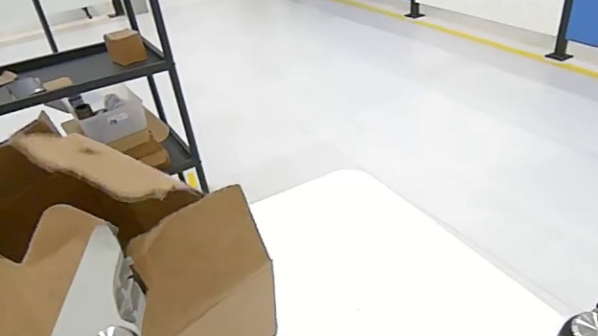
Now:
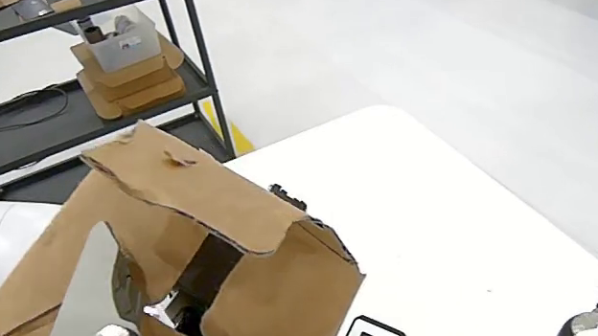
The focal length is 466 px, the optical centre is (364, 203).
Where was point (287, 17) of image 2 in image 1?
[273, 94]
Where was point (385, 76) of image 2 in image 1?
[365, 146]
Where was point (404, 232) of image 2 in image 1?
[365, 284]
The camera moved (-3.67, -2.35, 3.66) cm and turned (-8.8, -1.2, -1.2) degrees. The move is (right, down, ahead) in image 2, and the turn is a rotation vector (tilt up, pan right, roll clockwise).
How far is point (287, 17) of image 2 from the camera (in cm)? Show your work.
Same point in image 1: (273, 94)
Lens distortion: small
Corrected for the turn = (273, 94) rotated by (8.8, 1.2, 1.2) degrees = (282, 14)
Parallax in x = 282 - 287 = -5 px, too small to triangulate
Depth by eye ≈ 250.9 cm
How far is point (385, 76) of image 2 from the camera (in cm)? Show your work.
Same point in image 1: (365, 146)
Lens distortion: small
Corrected for the turn = (365, 146) rotated by (8.8, 1.2, 1.2) degrees = (377, 71)
Parallax in x = 377 - 385 = -8 px, too small to triangulate
Depth by eye ≈ 207.0 cm
